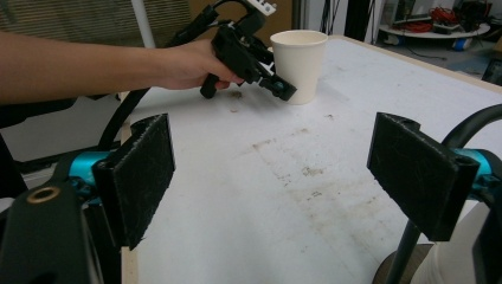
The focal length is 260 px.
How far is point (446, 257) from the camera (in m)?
0.121
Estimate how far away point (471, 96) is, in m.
0.368
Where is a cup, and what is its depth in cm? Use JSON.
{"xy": [290, 55], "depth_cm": 34.1}
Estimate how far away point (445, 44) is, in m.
2.609
